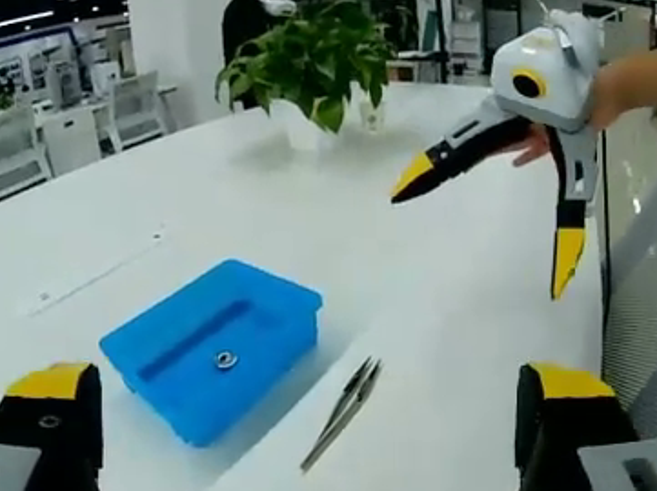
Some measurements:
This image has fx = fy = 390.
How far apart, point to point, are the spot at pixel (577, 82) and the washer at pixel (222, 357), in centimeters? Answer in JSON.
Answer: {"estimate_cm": 36.1}
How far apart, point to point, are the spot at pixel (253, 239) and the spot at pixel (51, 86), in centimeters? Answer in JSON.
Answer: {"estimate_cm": 327.9}
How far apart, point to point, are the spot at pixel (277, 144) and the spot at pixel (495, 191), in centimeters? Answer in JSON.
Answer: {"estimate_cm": 55.6}
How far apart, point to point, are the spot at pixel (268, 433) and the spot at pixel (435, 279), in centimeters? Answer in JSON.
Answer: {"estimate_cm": 25.3}
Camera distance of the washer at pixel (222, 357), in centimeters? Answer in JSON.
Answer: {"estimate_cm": 32.6}
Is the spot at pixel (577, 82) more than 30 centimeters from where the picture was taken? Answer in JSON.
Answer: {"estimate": false}
